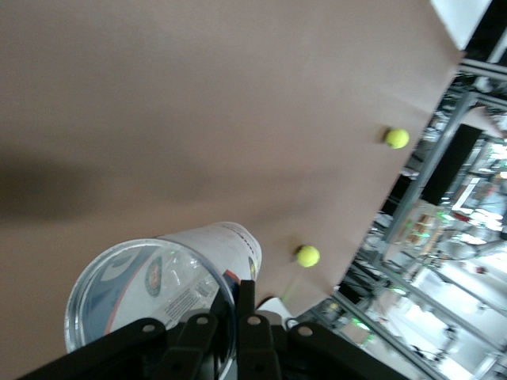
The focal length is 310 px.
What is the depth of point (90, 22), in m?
0.310
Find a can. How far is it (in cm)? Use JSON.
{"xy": [162, 277], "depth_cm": 21.7}
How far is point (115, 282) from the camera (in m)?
0.187
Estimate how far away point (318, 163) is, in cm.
80.0
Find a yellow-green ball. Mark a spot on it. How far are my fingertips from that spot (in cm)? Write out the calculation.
Where the fingertips would meet: at (236, 309), depth ≈ 16.4 cm
Yellow-green ball: at (309, 255), depth ≈ 96.8 cm
Ahead = object depth - fingertip depth = 96.8 - 16.4 = 80.4 cm
Right of the fingertips ≈ 17.8 cm
Down from the fingertips ≈ 13.3 cm
Distance = √(ahead² + right² + down²) = √(80.4² + 17.8² + 13.3²) = 83.4 cm
